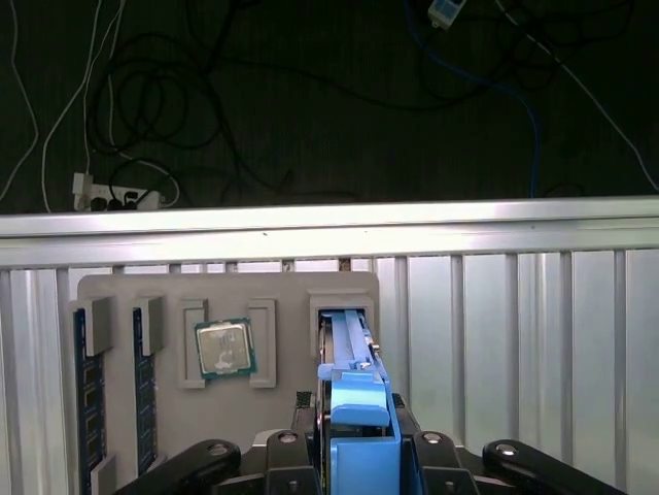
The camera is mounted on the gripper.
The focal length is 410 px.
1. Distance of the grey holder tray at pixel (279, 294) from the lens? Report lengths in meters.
0.279
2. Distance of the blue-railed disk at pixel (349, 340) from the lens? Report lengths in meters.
0.188
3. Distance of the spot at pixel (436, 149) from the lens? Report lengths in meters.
1.136
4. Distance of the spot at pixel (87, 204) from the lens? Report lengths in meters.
1.103
